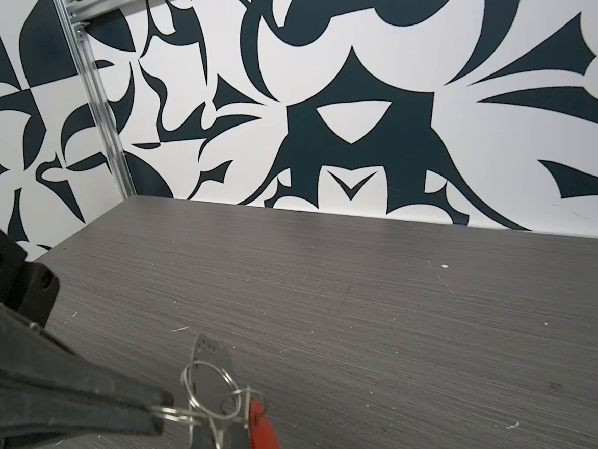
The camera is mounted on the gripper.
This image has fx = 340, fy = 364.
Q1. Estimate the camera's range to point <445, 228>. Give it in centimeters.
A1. I'd say 60 centimeters.

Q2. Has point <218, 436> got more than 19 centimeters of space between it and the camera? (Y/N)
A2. N

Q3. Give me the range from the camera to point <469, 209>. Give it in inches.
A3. It's roughly 23 inches from the lens.

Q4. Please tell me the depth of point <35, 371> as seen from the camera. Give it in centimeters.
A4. The depth is 8 centimeters.

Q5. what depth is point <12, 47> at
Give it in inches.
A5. It's roughly 23 inches from the lens.

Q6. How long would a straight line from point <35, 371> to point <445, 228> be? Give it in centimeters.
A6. It comes to 59 centimeters.

